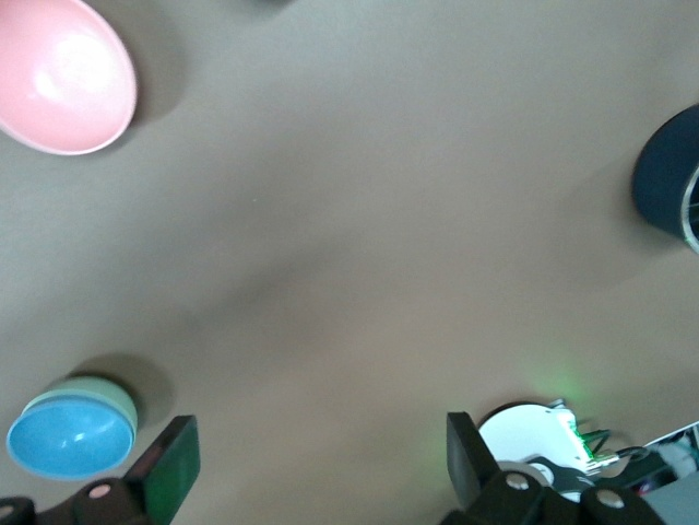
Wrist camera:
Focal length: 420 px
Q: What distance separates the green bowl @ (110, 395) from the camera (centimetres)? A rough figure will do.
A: 54 centimetres.
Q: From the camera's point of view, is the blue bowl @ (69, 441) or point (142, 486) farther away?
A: The blue bowl @ (69, 441).
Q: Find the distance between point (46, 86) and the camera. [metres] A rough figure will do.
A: 0.39 metres.
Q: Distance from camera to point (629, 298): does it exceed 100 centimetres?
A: No.
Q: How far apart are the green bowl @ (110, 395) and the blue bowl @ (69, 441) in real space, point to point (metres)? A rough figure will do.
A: 0.10 metres.
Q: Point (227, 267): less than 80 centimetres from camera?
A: Yes.
